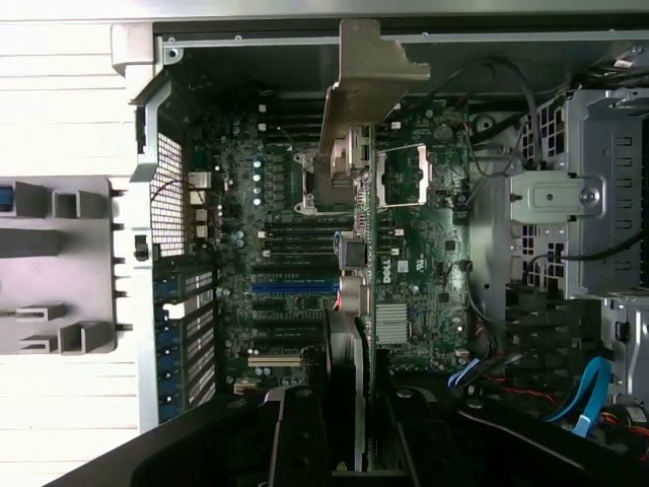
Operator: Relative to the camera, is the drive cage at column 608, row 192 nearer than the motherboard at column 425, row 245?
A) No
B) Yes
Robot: B
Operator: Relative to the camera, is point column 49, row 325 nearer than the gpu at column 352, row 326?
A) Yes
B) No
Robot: B
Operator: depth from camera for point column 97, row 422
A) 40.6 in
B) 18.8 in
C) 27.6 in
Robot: B
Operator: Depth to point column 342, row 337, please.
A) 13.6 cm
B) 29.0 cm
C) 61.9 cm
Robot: A
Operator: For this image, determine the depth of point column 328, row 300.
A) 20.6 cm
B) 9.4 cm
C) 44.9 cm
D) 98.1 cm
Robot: C
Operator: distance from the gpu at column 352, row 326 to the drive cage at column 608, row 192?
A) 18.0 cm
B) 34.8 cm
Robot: B
